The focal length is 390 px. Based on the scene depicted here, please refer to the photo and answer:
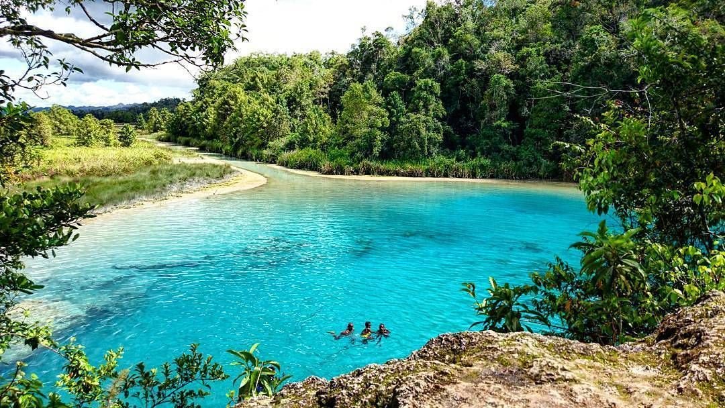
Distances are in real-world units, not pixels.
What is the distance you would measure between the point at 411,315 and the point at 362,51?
4922 cm

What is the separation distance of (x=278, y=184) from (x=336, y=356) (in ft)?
81.6

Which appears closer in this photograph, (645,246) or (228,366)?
(645,246)

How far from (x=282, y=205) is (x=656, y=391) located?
21.8 m

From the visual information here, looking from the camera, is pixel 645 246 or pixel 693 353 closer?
pixel 693 353

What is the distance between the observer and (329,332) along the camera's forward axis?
28.7 ft

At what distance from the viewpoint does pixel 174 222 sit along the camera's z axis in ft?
58.9

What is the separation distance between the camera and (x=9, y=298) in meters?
8.85

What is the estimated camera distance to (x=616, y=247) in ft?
10.1

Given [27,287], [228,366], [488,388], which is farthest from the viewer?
[228,366]

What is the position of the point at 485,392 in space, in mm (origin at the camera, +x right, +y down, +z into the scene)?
(562, 866, 1772)

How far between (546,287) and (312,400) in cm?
323

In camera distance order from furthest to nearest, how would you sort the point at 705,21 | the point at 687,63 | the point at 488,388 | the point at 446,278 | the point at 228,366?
the point at 446,278 → the point at 228,366 → the point at 705,21 → the point at 687,63 → the point at 488,388

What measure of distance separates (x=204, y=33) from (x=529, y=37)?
4510 centimetres

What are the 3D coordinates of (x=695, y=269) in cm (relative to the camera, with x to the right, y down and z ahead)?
(347, 68, 403)

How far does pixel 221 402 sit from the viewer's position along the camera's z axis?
643cm

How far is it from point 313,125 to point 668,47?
44.6m

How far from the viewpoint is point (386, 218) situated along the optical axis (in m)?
20.1

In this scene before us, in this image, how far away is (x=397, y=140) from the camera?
3853 centimetres

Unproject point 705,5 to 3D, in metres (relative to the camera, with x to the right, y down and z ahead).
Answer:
(3.50, -2.02, 3.94)

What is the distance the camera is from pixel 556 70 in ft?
118

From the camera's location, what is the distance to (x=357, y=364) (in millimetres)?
7543

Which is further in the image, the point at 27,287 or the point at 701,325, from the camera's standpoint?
the point at 27,287
